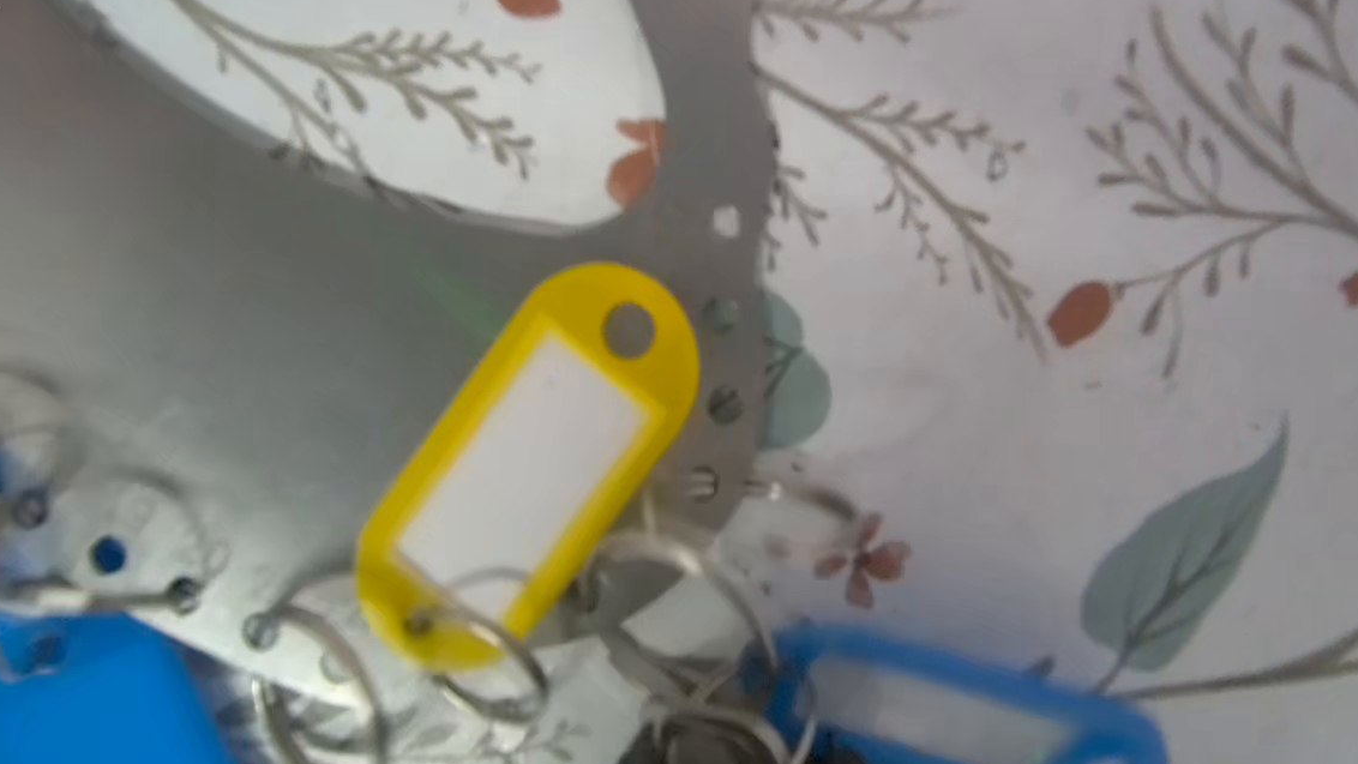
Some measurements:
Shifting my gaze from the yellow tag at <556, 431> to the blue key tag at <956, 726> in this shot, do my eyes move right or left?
Right
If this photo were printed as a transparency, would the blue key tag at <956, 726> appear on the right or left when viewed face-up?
Right
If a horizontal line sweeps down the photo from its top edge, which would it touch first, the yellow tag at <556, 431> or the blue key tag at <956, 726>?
The yellow tag
